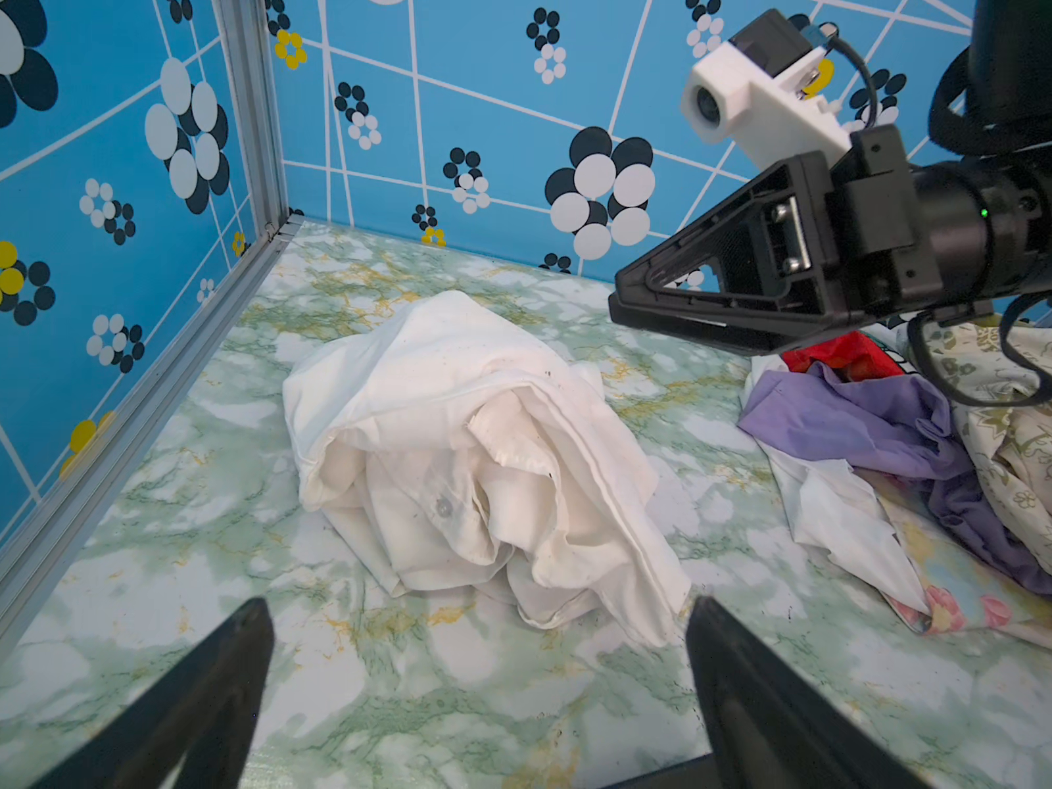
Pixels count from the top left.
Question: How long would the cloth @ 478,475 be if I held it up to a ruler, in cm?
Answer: 25.7 centimeters

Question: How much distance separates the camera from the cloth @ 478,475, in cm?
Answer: 26.8 centimeters

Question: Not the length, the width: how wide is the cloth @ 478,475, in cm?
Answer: 17.8 centimeters

